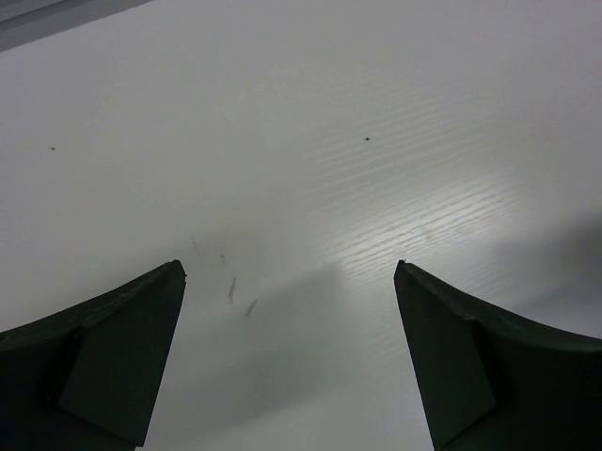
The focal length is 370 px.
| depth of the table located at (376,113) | 25.7 centimetres |
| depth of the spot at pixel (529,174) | 25.6 centimetres |
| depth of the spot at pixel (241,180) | 25.0 centimetres |
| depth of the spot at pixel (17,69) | 25.4 centimetres |
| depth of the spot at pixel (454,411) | 9.2 centimetres |
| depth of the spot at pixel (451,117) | 25.8 centimetres |
